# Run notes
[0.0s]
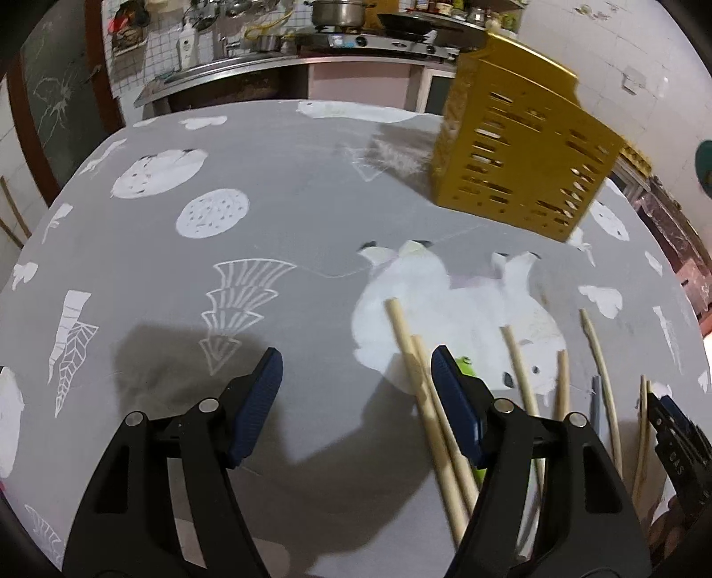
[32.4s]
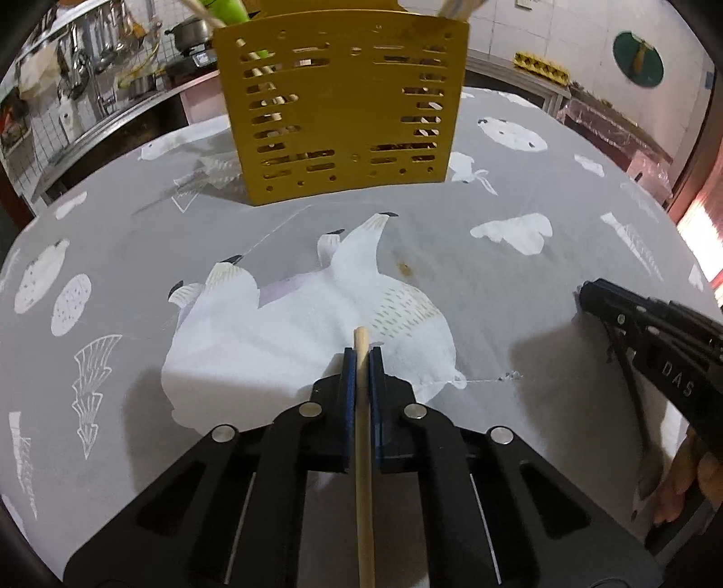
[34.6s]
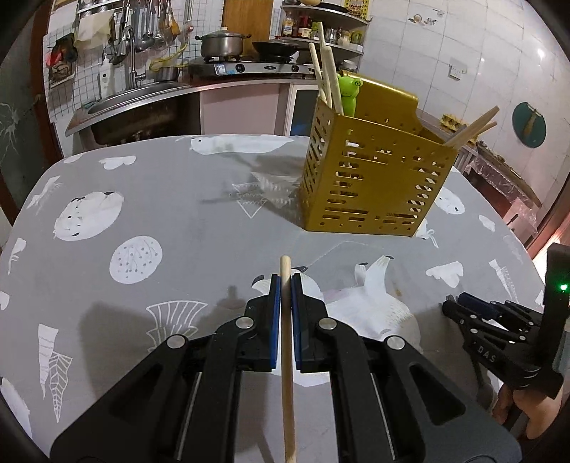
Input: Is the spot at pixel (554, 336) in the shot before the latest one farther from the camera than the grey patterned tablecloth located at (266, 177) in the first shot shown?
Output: no
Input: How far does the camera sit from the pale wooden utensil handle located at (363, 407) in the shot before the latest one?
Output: roughly 107 mm
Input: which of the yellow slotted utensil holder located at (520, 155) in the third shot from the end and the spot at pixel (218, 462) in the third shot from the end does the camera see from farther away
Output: the yellow slotted utensil holder located at (520, 155) in the third shot from the end
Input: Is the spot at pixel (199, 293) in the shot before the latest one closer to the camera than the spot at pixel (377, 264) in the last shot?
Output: yes
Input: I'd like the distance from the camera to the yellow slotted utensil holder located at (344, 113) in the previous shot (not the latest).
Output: roughly 147 mm
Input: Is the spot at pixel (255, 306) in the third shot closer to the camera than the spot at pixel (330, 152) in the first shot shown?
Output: yes
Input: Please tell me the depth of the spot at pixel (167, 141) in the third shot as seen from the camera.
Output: roughly 340 mm
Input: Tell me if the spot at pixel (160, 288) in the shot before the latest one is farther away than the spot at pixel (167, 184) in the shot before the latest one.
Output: no
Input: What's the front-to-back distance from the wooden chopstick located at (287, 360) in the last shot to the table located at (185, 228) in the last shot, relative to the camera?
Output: roughly 118 mm
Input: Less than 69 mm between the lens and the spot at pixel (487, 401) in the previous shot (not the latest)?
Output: no
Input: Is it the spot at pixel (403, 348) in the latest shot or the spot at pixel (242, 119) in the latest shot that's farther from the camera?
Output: the spot at pixel (242, 119) in the latest shot
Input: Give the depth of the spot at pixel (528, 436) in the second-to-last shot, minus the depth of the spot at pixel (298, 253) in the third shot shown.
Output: -117 mm
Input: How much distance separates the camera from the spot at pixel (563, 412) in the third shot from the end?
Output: roughly 117 mm
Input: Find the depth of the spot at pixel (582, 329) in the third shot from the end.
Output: roughly 158 mm
